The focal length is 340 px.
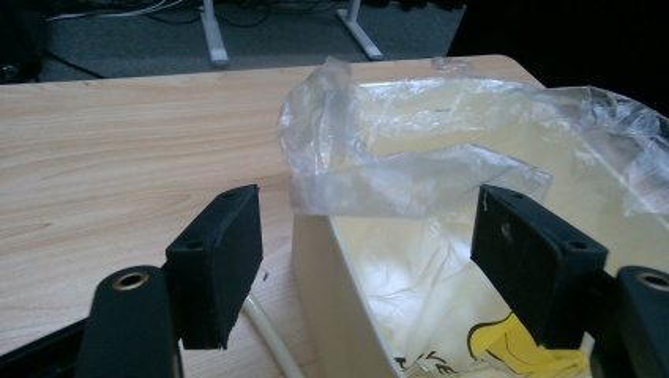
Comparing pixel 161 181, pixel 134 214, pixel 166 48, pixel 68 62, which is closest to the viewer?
pixel 134 214

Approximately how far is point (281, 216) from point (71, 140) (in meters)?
0.20

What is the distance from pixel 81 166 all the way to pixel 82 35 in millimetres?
1507

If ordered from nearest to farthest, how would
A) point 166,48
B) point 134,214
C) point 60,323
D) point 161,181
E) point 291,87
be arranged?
point 60,323, point 134,214, point 161,181, point 291,87, point 166,48

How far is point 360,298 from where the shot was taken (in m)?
0.11

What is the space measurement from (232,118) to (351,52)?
149.4 centimetres

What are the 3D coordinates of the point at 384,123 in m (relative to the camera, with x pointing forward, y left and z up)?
(0.196, -0.028, 0.038)

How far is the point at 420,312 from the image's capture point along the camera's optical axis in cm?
23.4

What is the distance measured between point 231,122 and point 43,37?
146.4 cm

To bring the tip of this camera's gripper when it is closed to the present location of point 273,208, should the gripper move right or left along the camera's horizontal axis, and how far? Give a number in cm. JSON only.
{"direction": "left", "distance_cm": 6.3}

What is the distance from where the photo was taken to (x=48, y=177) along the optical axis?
0.28 metres

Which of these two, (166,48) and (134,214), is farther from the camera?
(166,48)

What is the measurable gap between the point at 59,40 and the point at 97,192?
60.00 inches

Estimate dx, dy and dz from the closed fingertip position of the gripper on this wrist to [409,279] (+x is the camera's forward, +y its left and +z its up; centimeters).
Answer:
(13.0, -4.3, -5.7)

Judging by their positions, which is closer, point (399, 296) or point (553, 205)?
point (553, 205)

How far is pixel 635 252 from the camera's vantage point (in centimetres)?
16.7

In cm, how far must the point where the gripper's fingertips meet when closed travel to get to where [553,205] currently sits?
13.3

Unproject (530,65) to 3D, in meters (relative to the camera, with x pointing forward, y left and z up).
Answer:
(1.042, -0.600, 0.381)

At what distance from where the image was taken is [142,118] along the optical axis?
0.33 m

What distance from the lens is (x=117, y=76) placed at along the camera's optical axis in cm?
128.5

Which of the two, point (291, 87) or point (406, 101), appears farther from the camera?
point (291, 87)

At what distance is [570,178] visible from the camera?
178 millimetres

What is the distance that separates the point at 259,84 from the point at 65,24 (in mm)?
1556

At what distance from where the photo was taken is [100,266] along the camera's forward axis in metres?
0.24

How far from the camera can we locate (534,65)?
3.393ft

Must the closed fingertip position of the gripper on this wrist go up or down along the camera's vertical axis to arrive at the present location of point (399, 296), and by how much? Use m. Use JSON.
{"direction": "down", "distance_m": 0.069}

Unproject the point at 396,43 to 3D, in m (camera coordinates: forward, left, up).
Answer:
(1.857, -0.335, 0.796)
